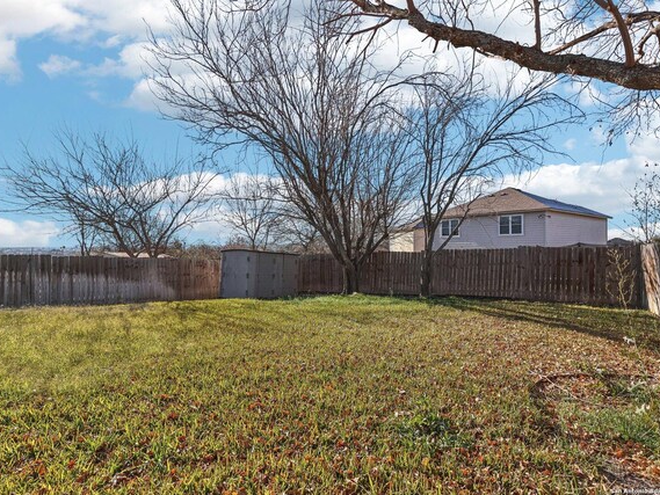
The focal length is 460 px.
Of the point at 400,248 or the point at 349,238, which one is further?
the point at 400,248

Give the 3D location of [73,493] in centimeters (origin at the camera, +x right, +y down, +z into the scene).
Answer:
(-132, 127, 238)

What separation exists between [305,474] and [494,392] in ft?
6.82

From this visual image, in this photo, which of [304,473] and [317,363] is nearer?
[304,473]

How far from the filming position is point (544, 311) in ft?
34.5

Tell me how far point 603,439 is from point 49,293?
14.0 meters

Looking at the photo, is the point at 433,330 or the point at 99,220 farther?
the point at 99,220

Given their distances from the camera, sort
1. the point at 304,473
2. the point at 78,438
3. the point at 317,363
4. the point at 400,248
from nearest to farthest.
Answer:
the point at 304,473
the point at 78,438
the point at 317,363
the point at 400,248

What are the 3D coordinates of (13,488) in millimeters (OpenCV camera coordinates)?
(-1686, 1286, 2463)

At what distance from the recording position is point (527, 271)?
1423 centimetres

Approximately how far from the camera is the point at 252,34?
12364 millimetres

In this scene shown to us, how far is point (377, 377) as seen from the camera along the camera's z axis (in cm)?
430

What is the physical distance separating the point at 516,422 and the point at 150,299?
14.0 meters

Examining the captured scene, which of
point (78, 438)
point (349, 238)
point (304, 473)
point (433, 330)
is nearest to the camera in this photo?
point (304, 473)

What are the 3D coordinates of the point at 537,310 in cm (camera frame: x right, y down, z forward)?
(495, 149, 1076)

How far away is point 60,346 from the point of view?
18.9 feet

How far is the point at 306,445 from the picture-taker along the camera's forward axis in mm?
2859

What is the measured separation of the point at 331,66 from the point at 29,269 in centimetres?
1017

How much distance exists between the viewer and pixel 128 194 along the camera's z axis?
19262 mm

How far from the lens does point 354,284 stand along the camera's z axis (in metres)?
15.9

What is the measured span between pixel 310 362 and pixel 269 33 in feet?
34.3

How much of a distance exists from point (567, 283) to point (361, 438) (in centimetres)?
1239

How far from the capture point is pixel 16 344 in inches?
230
